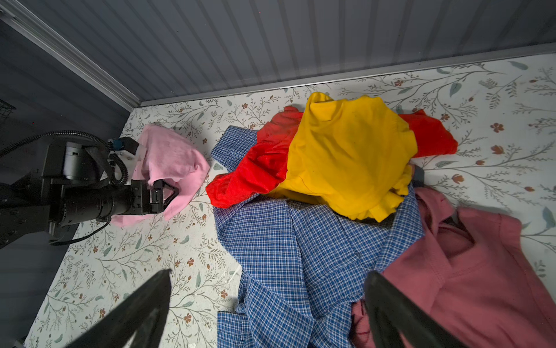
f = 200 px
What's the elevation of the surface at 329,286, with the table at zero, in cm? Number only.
7.2
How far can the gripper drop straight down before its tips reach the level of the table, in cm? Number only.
28.4
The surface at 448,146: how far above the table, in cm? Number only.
1.9
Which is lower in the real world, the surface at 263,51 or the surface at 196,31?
surface at 263,51
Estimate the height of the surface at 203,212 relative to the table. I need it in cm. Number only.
0.0
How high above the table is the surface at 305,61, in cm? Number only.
2.5
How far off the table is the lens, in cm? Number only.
38.4
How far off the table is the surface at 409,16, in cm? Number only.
8.3
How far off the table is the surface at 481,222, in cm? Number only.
2.8
